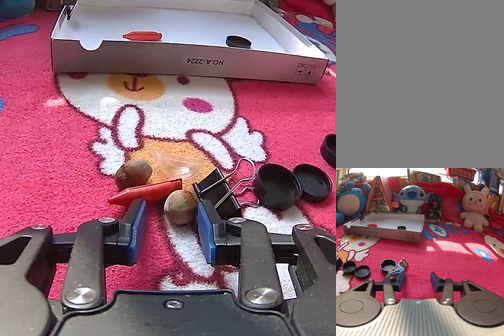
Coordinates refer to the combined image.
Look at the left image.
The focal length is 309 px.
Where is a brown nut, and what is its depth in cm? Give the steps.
Pixel: (179, 206)
Edge pixels: (177, 224), (182, 189)
Apparent span = √((182 − 177)² + (224 − 189)²) = 35 px
True span ≈ 2.0 cm
Distance = focal length × true span / apparent span = 309 × 2.0 / 35 = 17.7 cm
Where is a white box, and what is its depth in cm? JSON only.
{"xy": [188, 66], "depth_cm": 29.7}
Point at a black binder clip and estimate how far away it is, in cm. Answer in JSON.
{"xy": [217, 194], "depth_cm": 18.2}
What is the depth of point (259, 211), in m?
0.187
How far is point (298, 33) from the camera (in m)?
0.375
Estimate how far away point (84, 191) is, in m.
0.181
